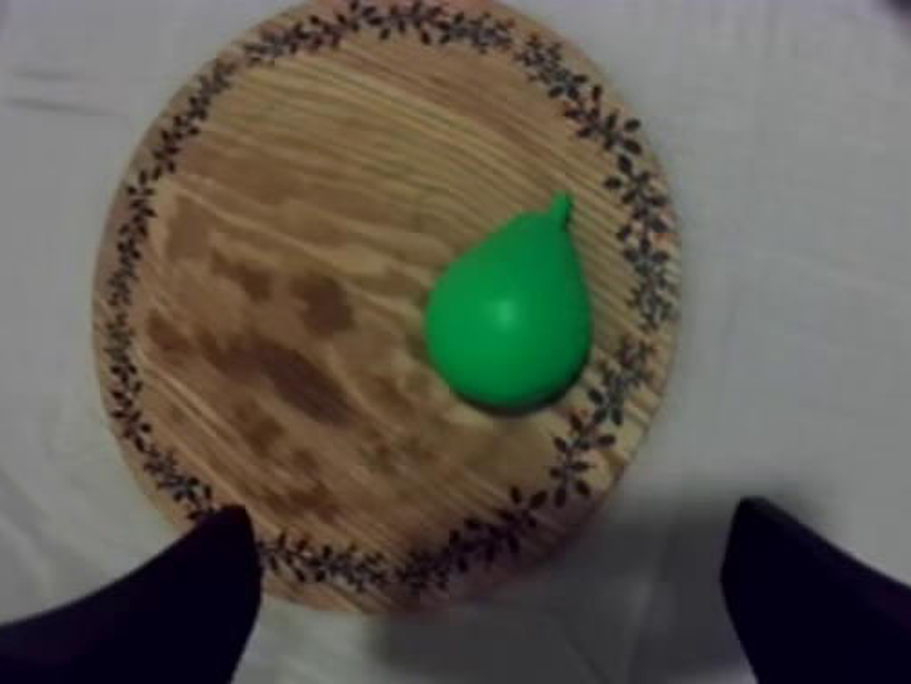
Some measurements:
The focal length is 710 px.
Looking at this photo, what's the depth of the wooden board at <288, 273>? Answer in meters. Its depth is about 0.367 meters.
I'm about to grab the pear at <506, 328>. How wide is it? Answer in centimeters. My estimate is 6.8 centimeters.
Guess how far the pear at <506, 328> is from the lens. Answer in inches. Close to 10.8 inches.
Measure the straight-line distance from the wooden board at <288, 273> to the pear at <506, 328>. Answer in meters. Approximately 0.149 meters.
